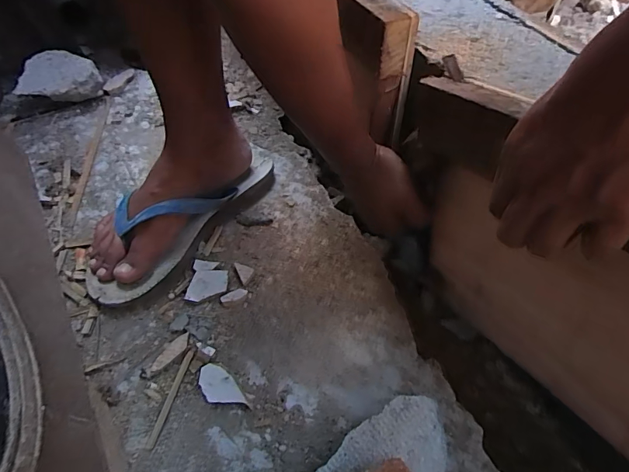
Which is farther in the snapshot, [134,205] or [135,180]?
[135,180]

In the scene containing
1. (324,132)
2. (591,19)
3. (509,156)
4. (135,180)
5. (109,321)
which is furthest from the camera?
(591,19)

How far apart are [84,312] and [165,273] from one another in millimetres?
86

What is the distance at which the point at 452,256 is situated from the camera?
430 millimetres

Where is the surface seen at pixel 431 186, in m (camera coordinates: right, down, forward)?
(0.110, -0.046, 0.414)

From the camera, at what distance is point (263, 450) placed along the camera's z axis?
0.363m

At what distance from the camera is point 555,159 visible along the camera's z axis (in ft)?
0.739

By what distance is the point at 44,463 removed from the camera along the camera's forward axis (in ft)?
0.944

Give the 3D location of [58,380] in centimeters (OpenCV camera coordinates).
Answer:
(-19.9, 11.2, 34.3)

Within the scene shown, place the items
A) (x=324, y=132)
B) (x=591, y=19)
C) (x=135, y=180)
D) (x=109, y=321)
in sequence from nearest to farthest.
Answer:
(x=324, y=132), (x=109, y=321), (x=135, y=180), (x=591, y=19)

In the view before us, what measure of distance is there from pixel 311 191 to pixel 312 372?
236 millimetres

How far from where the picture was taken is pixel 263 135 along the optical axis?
63.6 centimetres

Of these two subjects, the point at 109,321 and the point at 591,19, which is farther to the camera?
the point at 591,19

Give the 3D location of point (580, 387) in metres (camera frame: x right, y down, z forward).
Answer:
(0.209, 0.119, 0.346)

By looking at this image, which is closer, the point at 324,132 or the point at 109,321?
the point at 324,132

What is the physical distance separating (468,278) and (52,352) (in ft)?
1.202

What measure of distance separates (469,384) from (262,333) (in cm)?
21.7

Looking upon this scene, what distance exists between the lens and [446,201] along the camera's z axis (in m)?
0.404

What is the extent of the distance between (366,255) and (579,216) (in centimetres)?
28.1

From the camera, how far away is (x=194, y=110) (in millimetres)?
450

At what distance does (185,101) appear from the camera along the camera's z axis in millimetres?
444

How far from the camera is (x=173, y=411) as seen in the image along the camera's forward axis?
14.89 inches

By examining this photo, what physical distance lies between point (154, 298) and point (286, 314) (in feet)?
0.442
